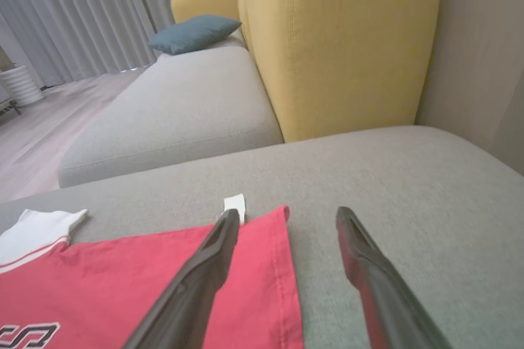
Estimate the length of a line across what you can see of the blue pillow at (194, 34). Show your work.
True size ≈ 53.3 cm
Opposite edges: (154, 49), (234, 20)
Size in the image = sqrt((234 - 154)^2 + (49 - 20)^2) = 85 px
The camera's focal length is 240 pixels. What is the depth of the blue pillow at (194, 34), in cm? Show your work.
Depth = focal length * true size / size in the image = 240 * 53.3 / 85 = 150.5 cm
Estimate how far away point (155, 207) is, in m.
0.32
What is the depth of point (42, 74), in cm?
299.6
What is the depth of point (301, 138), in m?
0.56
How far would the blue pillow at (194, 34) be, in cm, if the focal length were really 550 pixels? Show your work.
Depth = focal length * true size / size in the image = 550 * 53.3 / 85 = 344.9 cm
